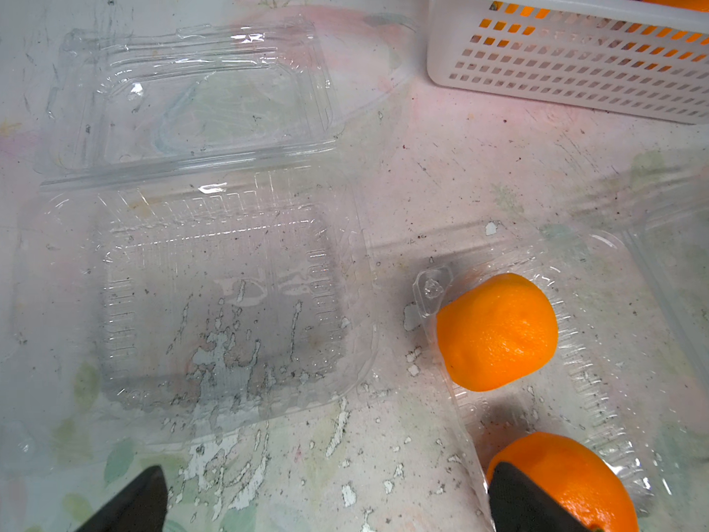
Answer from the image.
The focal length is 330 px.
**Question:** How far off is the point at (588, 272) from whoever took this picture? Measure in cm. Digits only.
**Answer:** 29.0

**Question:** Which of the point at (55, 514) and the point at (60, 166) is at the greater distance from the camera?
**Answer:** point at (60, 166)

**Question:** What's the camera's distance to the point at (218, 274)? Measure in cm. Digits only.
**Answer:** 24.6

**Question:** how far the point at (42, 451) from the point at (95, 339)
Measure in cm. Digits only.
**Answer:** 7.2

